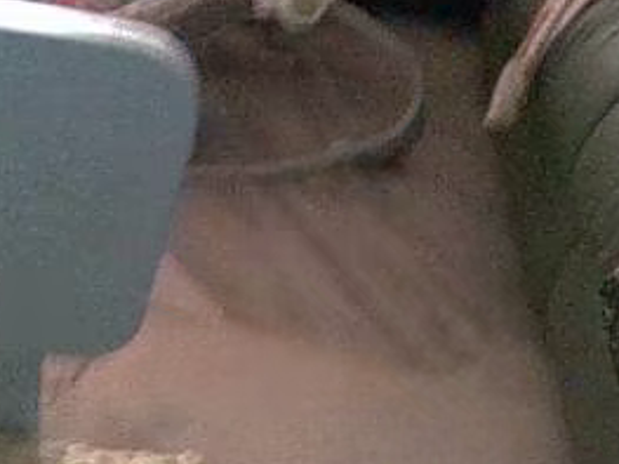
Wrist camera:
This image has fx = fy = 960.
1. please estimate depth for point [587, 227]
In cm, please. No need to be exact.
101 centimetres.
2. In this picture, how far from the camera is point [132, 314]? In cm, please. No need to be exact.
52 centimetres.
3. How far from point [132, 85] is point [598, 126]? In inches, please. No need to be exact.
27 inches.
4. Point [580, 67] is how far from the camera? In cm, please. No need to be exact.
110 centimetres.
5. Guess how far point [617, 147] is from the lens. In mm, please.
980 millimetres.
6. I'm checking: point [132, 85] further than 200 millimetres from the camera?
Yes.
